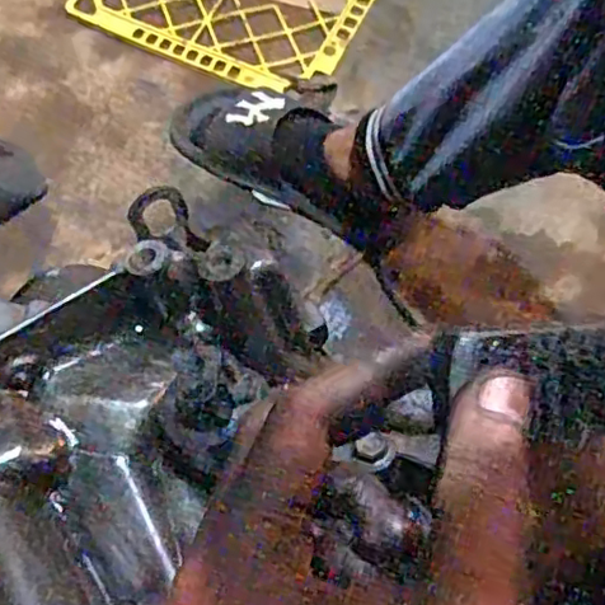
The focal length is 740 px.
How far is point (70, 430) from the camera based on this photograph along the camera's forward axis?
11.24 inches

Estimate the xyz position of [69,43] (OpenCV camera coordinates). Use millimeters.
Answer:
(-277, -306, 856)

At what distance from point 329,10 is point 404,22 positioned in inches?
3.87

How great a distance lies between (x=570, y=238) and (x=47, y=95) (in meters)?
0.591

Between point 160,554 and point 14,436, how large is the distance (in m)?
0.072

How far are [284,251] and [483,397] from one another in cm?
58.4

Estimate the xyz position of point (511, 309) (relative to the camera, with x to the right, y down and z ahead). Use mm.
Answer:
(208, 7, 756)

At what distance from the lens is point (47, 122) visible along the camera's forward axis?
796 millimetres

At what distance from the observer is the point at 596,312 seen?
74.8 cm

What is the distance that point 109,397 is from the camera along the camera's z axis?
0.295 m

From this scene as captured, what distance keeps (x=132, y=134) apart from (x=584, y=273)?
499 mm

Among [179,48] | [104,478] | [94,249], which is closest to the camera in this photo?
[104,478]

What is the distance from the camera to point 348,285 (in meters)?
0.738

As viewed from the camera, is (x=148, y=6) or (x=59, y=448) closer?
(x=59, y=448)

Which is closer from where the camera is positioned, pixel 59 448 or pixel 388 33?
pixel 59 448

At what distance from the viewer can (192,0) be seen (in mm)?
867

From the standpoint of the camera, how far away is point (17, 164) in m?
0.741

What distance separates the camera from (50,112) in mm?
806

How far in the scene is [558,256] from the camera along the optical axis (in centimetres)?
78.2

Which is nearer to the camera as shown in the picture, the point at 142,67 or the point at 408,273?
the point at 408,273

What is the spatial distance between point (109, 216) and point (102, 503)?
525 millimetres

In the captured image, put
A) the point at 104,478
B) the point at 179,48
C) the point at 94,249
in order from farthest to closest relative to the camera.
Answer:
the point at 179,48, the point at 94,249, the point at 104,478

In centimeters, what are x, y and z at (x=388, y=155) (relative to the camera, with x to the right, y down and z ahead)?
(6.9, -12.1, 61.4)
